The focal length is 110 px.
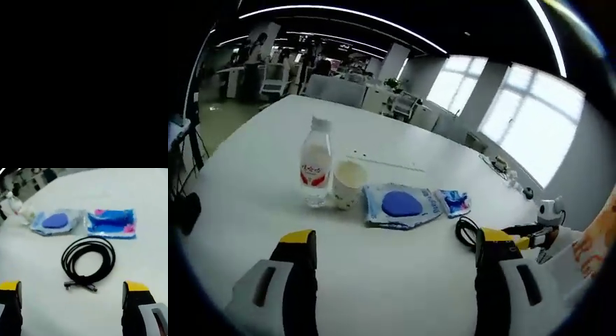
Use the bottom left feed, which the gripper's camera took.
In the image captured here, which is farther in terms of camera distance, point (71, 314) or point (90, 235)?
point (90, 235)

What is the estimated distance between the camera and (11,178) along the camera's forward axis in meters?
2.928

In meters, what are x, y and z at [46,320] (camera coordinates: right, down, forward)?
(-0.067, 0.142, 0.170)

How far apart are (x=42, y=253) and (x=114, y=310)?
237 millimetres

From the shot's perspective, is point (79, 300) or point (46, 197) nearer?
point (79, 300)

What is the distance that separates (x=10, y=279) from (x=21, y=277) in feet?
0.159

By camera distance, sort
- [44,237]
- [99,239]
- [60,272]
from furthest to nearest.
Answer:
[44,237]
[99,239]
[60,272]

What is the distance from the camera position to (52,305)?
189 mm

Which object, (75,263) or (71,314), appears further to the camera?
(75,263)

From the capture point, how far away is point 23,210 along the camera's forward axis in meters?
0.365

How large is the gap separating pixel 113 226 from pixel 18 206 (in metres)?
0.393

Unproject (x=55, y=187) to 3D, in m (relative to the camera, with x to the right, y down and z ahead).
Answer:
(-0.216, -0.509, 0.692)

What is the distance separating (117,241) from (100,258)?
5.8 centimetres

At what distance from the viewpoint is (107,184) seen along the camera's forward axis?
0.454 metres

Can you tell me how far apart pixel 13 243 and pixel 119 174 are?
2.356ft

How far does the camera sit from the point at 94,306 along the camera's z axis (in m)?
0.171

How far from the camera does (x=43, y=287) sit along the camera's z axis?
219 millimetres

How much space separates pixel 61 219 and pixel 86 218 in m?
0.100

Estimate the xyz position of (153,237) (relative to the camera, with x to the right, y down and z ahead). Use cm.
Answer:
(16.9, -2.6, 21.1)

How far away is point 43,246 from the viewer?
30.1 cm

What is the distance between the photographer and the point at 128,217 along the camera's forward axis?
0.236 m

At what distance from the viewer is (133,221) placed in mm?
241

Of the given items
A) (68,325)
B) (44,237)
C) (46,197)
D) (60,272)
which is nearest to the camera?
(68,325)
